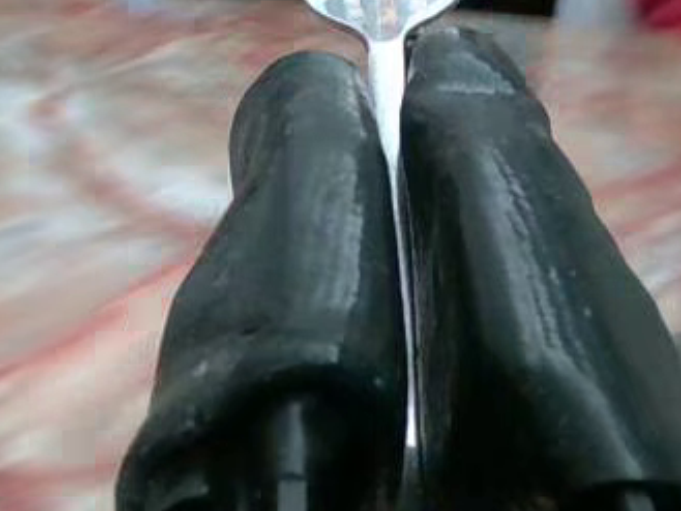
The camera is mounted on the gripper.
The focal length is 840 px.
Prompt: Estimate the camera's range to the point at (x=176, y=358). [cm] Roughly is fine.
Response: 7 centimetres

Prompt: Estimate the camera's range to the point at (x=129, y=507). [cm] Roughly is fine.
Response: 7 centimetres

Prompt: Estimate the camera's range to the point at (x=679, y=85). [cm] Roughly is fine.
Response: 79 centimetres

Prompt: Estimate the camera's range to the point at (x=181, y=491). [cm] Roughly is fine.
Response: 7 centimetres

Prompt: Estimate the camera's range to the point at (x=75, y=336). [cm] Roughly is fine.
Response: 33 centimetres

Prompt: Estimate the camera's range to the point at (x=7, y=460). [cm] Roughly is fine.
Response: 27 centimetres

